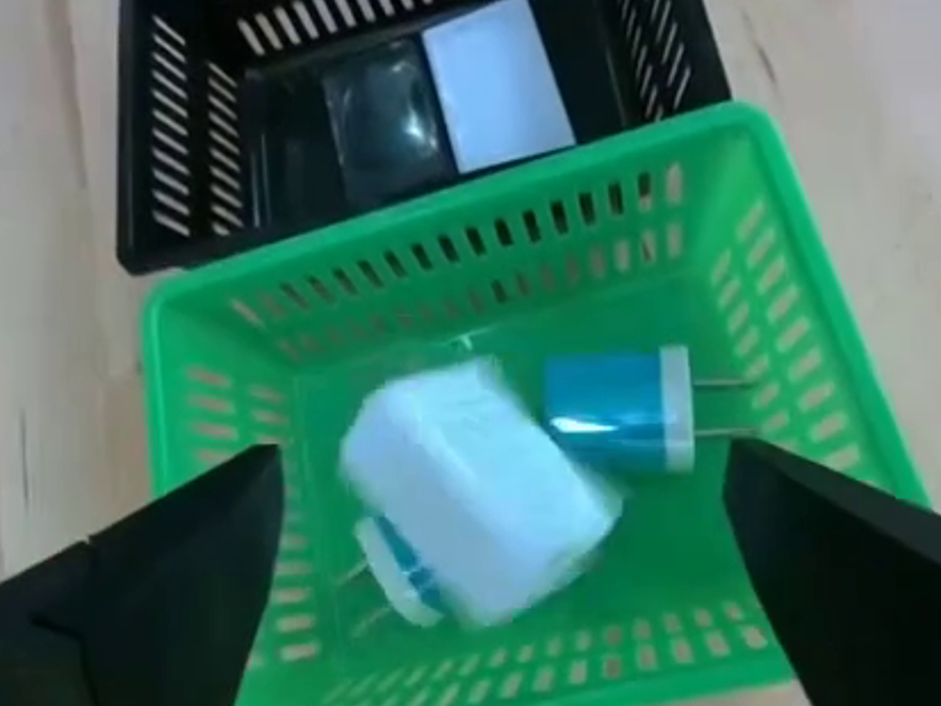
Moving the teal block at <623, 406> over to the green basket at <222, 322> requires a horizontal shift in the frame to the left.
The horizontal direction the white block at <477, 495> must move in the image to reach the teal block at <623, 406> is right.
Since the black basket at <174, 158> won't move, the teal block at <623, 406> must go to the left in the image to meet it.
Along the image's vertical axis, the white block at <477, 495> is displaced from the black basket at <174, 158> in this direction: down.
The vertical direction in the picture that takes the green basket at <222, 322> to the black basket at <174, 158> is up.
In this shot, the vertical image direction of the teal block at <623, 406> with respect to the black basket at <174, 158> is down.
